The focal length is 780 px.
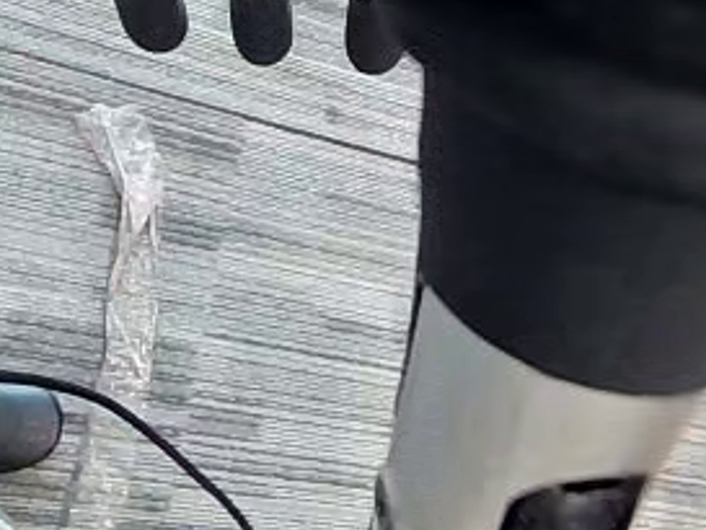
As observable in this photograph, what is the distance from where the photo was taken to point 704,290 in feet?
0.21

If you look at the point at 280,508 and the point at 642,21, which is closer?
the point at 642,21

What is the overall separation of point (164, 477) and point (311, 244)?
8.61 inches

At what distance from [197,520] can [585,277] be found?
2.048 ft

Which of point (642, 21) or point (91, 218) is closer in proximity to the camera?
point (642, 21)

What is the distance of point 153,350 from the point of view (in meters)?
0.62

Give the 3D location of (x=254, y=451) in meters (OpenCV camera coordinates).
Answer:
(-0.080, 0.149, 0.652)

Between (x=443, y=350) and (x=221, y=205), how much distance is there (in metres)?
0.58

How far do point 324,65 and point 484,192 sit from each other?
637mm

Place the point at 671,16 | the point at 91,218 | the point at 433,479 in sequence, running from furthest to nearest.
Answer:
1. the point at 91,218
2. the point at 433,479
3. the point at 671,16

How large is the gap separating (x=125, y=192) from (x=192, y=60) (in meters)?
0.12

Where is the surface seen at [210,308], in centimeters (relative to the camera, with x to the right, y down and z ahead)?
(-11.5, 3.5, 63.8)

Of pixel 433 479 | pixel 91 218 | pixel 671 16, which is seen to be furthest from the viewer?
pixel 91 218

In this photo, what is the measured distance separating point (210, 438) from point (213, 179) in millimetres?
207

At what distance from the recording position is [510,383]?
6.8cm

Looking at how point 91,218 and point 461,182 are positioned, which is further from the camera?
point 91,218

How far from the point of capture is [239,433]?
2.124ft

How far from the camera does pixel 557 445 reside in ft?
0.23

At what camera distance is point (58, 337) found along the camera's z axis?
594mm

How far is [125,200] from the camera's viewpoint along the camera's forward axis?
611 millimetres

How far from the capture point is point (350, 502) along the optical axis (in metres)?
0.69

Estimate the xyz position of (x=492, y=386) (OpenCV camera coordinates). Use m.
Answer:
(0.012, 0.010, 0.069)

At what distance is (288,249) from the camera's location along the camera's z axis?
2.175 ft
